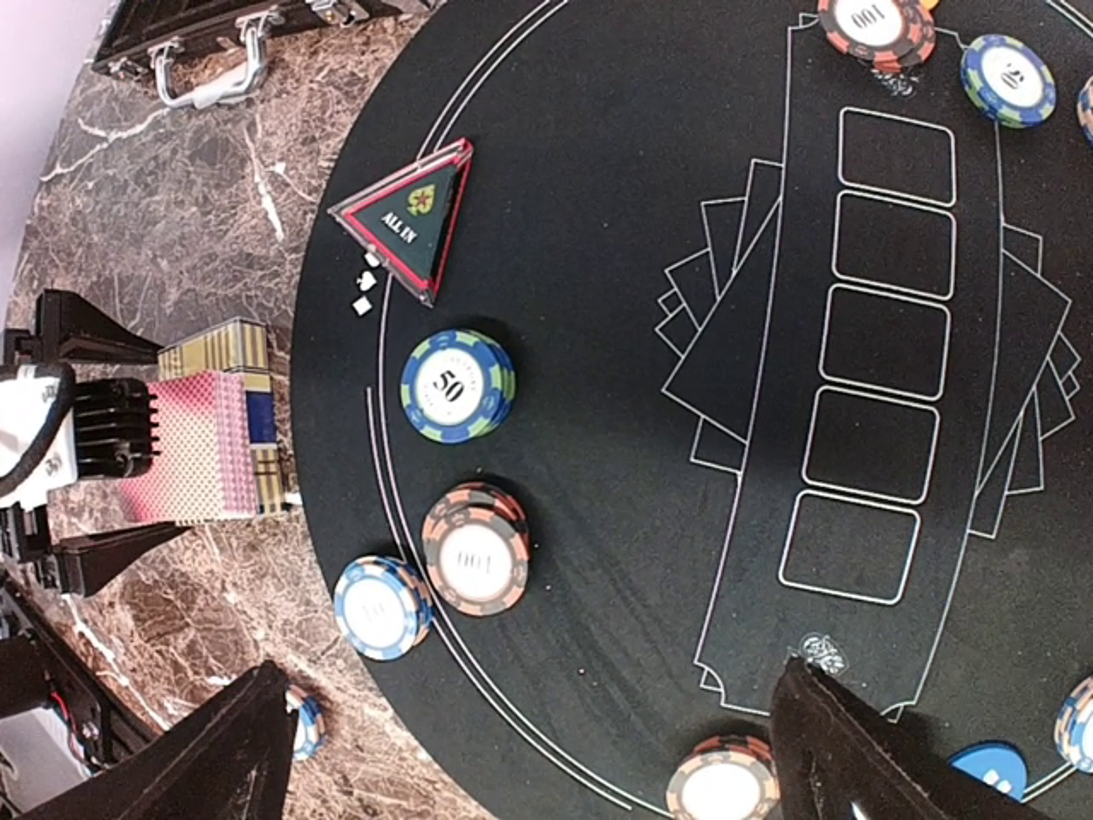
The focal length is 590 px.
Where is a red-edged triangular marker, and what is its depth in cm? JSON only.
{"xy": [400, 217], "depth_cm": 22.8}
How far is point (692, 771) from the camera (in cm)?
17.5
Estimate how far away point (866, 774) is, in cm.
6.1
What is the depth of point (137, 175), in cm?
30.9
